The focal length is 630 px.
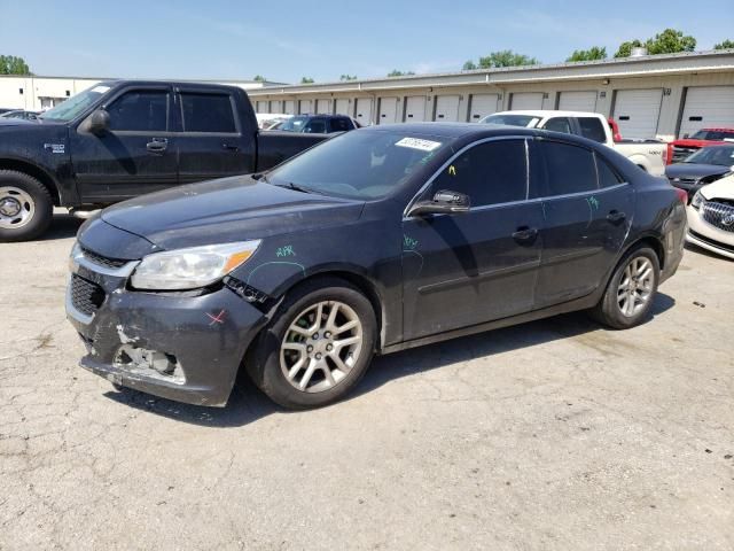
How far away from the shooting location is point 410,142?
14.0 feet

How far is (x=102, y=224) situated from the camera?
3.66 metres

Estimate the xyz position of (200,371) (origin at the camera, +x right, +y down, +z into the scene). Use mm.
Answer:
(-825, 473, 3129)

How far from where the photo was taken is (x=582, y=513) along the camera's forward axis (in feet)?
9.12

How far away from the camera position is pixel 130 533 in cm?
251

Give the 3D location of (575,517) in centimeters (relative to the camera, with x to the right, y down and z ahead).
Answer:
(91, 105, 275)

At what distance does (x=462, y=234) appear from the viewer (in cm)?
395

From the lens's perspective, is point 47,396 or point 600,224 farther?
point 600,224

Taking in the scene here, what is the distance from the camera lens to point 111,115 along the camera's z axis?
24.2 ft

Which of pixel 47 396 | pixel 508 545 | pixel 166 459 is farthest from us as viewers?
pixel 47 396

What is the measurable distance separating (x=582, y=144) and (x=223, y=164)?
4.68 metres

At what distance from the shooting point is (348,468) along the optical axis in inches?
119

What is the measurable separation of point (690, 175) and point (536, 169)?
27.4 feet

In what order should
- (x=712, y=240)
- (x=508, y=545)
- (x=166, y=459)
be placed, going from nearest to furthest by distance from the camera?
1. (x=508, y=545)
2. (x=166, y=459)
3. (x=712, y=240)

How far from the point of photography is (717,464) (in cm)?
324

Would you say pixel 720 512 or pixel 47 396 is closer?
pixel 720 512

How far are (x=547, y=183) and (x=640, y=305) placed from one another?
158 centimetres

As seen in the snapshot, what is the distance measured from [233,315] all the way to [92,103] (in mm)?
5359

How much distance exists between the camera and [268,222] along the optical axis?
3.39 meters

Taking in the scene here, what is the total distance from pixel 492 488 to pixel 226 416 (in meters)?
1.47

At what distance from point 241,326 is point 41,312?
2584mm

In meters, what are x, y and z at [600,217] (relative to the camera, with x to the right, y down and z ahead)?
(1.75, -0.43, 4.73)
